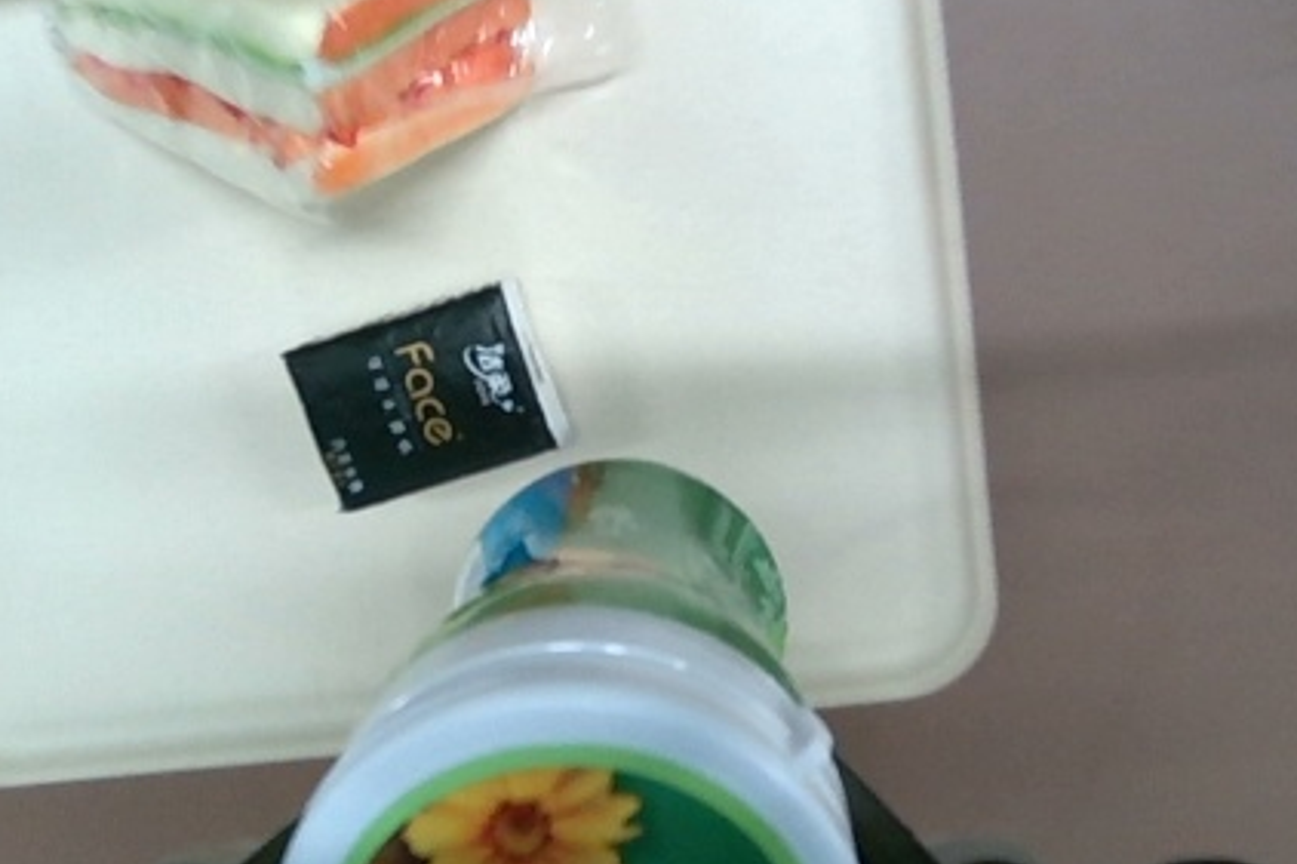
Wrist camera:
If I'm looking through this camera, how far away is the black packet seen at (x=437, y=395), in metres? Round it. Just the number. 0.36
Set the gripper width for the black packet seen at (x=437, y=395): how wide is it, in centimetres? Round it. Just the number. 7
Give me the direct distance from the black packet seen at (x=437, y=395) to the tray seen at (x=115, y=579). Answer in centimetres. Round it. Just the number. 15
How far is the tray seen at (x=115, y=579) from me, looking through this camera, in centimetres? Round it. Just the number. 41
